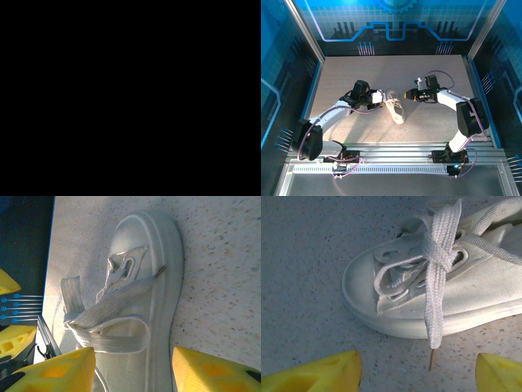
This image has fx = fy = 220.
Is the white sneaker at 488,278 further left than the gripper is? nope
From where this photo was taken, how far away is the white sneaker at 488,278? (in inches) 5.8
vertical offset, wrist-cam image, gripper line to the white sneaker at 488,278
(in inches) 0.4 up
